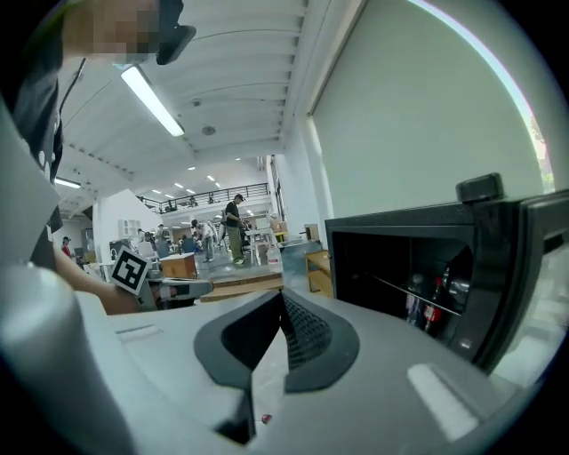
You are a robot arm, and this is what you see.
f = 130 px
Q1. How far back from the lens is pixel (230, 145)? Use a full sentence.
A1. Pixel (230, 145) sits 97.1 in from the camera.

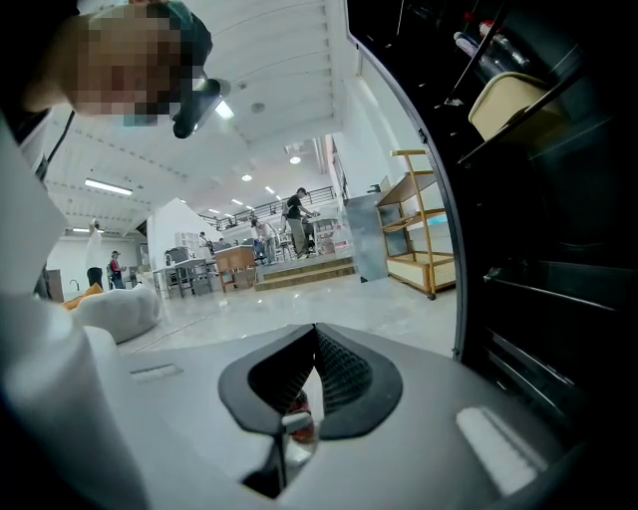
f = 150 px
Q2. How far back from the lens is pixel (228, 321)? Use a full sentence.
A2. Pixel (228, 321) sits 38.4 in from the camera.

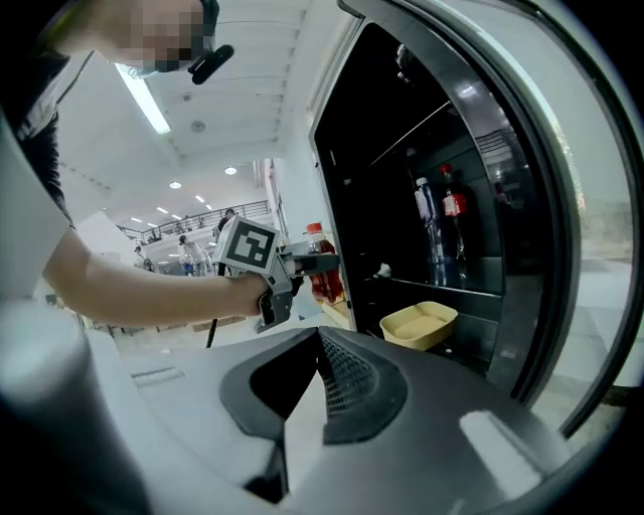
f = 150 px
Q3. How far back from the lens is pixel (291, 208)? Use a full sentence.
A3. Pixel (291, 208) sits 116.2 in from the camera.

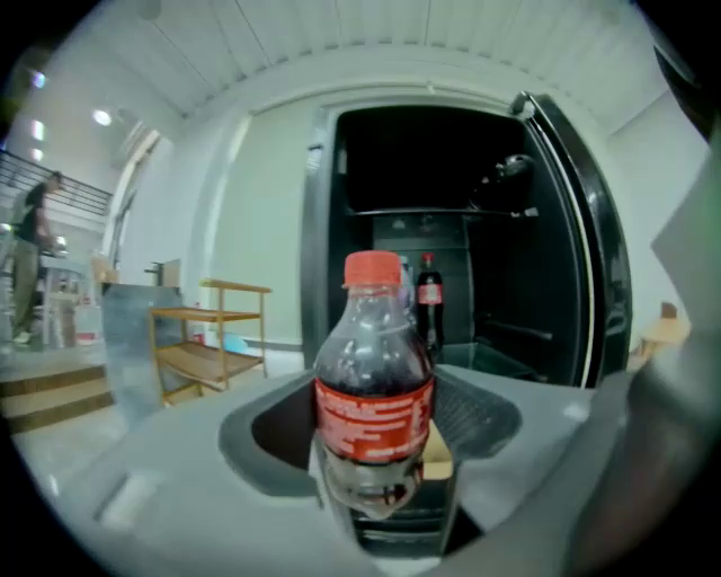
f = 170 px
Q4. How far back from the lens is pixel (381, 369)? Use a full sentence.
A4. Pixel (381, 369) sits 2.6 in from the camera.

